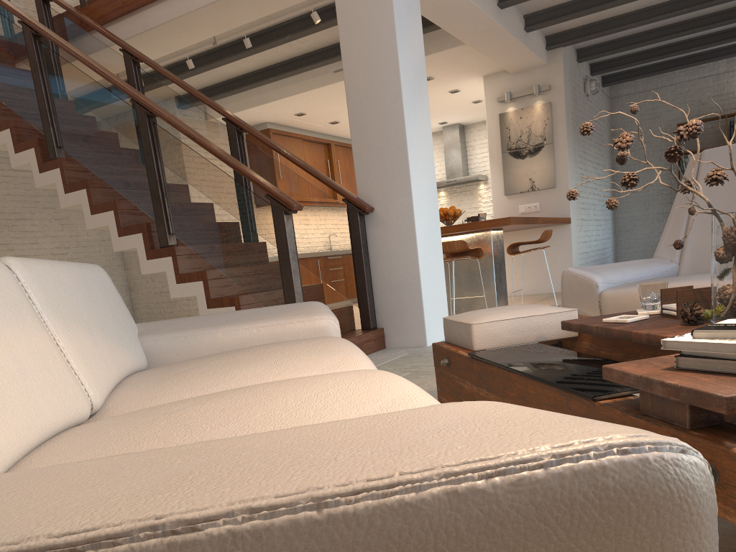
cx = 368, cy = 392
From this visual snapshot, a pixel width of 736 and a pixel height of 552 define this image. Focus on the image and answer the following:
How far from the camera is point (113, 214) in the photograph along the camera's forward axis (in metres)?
4.52

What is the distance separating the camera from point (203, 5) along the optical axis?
5146 mm

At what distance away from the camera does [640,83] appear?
395 inches

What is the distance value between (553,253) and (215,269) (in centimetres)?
521

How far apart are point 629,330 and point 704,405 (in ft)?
2.47

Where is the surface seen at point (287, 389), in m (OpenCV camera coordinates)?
(-0.15, -0.01, 1.14)

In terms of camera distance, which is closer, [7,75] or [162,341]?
[162,341]

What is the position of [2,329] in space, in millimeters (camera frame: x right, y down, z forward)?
(-651, -113, 1115)

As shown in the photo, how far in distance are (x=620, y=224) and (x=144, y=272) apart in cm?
875

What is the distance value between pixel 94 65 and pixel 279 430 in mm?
4653

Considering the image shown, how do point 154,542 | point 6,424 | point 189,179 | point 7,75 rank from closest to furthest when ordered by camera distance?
point 154,542
point 6,424
point 189,179
point 7,75

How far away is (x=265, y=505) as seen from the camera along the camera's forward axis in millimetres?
347

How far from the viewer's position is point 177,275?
4.34 metres

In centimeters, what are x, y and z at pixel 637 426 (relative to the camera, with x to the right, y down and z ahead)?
(51, 6, 119)

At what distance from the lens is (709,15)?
7355 mm

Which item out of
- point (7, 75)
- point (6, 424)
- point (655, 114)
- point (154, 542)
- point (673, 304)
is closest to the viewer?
point (154, 542)

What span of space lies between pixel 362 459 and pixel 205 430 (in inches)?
22.7

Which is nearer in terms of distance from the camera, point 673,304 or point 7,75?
point 673,304

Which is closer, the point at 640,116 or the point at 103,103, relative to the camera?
the point at 103,103

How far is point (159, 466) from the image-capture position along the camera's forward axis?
51 cm

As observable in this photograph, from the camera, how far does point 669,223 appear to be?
310 cm

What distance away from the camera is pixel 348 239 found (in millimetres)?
4684

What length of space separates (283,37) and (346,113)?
307 centimetres
